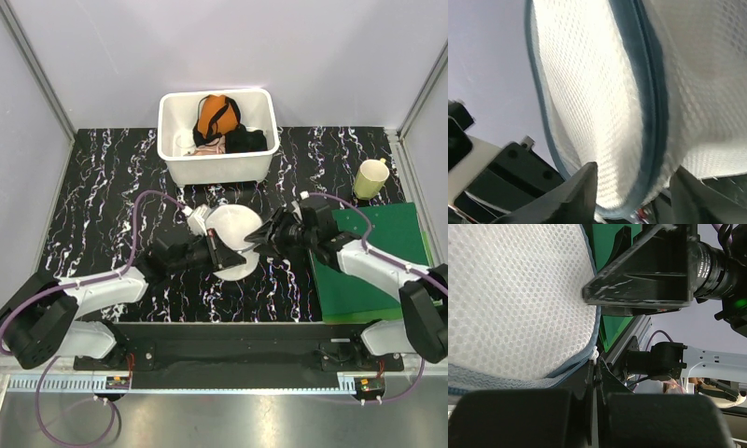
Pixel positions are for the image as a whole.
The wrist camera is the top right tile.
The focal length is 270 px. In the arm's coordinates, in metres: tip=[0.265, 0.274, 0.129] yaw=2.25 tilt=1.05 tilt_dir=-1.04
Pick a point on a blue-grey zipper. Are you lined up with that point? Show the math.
Blue-grey zipper: at (646, 68)
Where the gripper would land if lowered straight down: (632, 169)
Gap right in the image ≈ 0.004 m
Gap up in the image ≈ 0.062 m
Image right, in the arm's axes = (cos(yaw), sin(yaw)) = (cos(2.25), sin(2.25)) = (-0.628, 0.778)
Image up, in the arm's axes = (-sin(yaw), cos(yaw)) = (-0.778, -0.628)
Move = gap right · image right + gap up · image up = 0.004 · (-0.628, 0.778) + 0.062 · (-0.778, -0.628) = (-0.051, -0.036) m
Target = tip + move = (0.265, 0.274) + (-0.051, -0.036) = (0.214, 0.238) m
Distance to move = √((-0.051)² + (-0.036)²) = 0.062 m
Lined up (within 0.02 m)? 0.062 ≥ 0.02, so no
